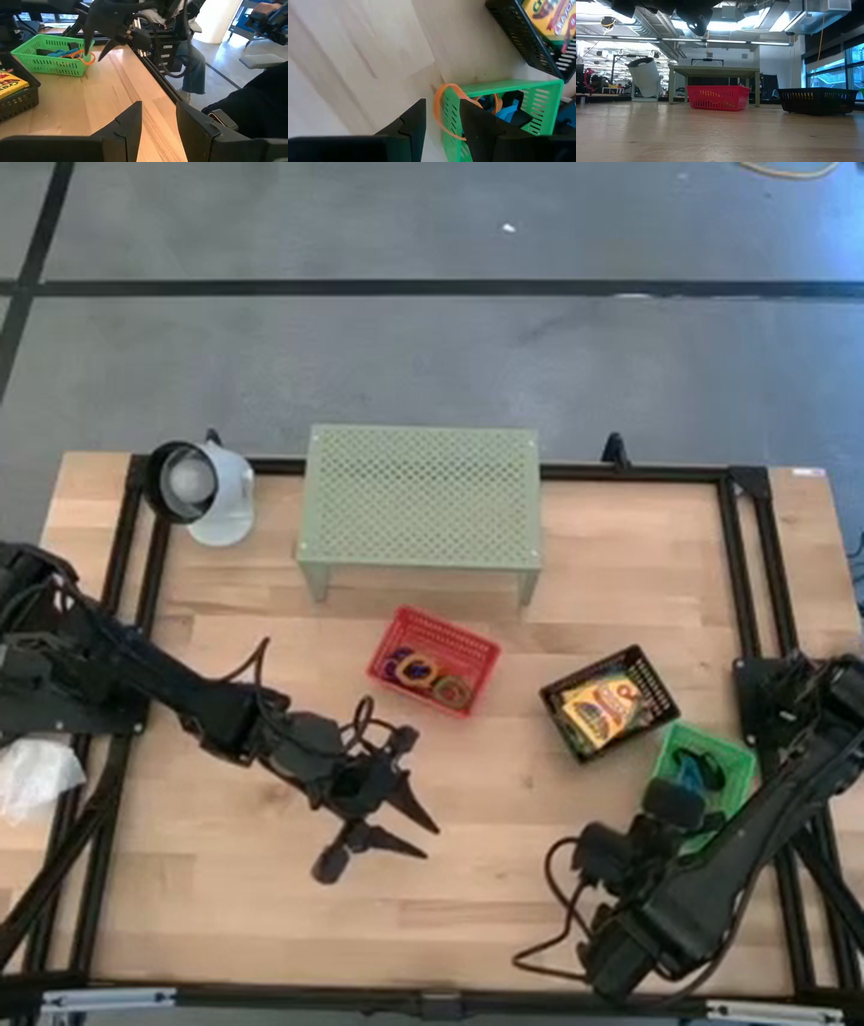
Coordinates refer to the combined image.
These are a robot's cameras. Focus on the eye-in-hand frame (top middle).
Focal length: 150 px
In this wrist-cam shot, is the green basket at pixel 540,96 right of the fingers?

Yes.

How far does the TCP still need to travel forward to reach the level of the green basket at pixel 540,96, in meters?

~0.085 m.

